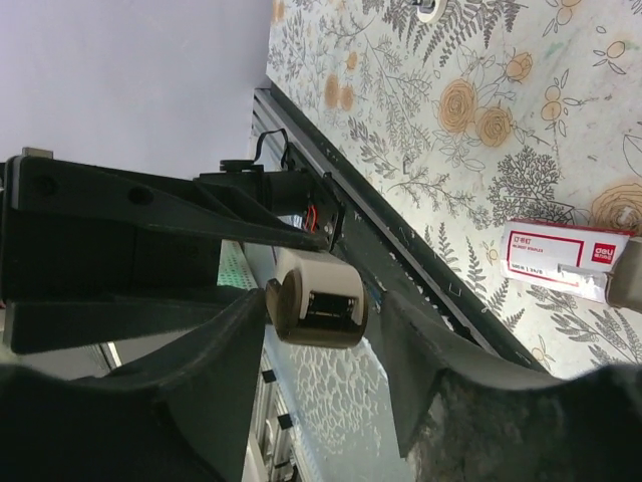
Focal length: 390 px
Query: What's the straight distance from the staples @ 562,259 over to the point at 188,99? Reply in plain English.
Result: Around 0.69 m, point to point.
Query: How far is the point at 399,125 from me, looking through this camera? Reply in plain English.
Result: It's about 0.37 m away.
Query: For my depth test, please say which of the point at 266,383 and the point at 538,206 is the farther object. Reply in plain English.
Result: The farther one is the point at 266,383.
Query: If you measured straight from the point at 616,351 to the point at 399,125 with a ruler, what would you get? Reply in plain English.
Result: Roughly 0.25 m in a straight line.
Query: What's the depth of the staples @ 562,259 in this frame? Reply in plain English.
Result: I'd estimate 0.22 m.
